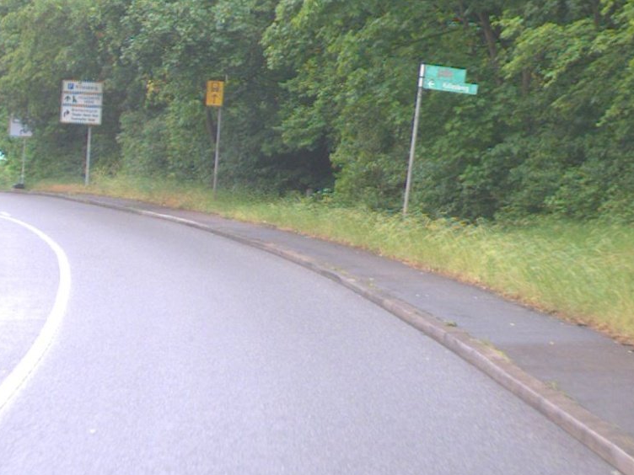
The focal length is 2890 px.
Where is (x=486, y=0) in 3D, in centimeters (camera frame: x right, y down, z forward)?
(299, -417, 5110)

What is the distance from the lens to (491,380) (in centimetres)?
1971

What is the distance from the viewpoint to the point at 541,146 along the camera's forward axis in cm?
4699

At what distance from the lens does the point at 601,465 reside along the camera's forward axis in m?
14.5

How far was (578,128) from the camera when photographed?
153 feet

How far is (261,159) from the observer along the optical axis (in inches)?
2933

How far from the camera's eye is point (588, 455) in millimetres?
14949

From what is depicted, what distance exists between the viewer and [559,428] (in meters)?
16.3

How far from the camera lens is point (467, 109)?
4868 cm

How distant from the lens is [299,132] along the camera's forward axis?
239 ft

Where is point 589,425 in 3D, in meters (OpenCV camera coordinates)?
(1.52, 1.04, 16.01)

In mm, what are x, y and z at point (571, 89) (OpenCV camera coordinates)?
(4257, -2470, 48335)
